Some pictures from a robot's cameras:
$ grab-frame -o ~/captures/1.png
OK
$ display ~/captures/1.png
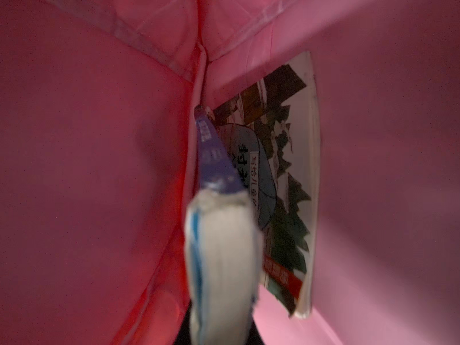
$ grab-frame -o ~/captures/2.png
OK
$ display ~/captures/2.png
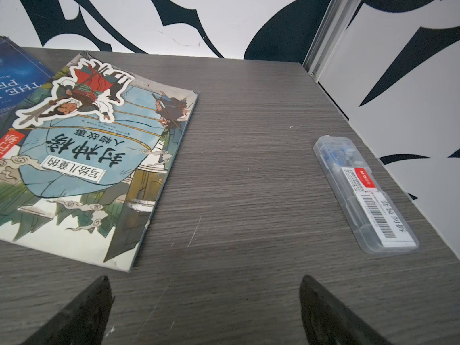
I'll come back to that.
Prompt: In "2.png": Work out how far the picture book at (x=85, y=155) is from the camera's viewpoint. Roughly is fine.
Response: Estimated at 18 centimetres.

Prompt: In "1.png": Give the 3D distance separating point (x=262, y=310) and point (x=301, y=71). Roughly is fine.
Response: 11 centimetres or so.

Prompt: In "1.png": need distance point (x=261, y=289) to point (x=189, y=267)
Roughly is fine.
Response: Around 15 centimetres.

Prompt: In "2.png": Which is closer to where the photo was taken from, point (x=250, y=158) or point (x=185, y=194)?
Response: Point (x=185, y=194) is the nearer one.

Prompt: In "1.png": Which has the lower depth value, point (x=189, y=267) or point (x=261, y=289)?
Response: Point (x=189, y=267).

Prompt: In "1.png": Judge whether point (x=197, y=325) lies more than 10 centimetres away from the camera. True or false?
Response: false

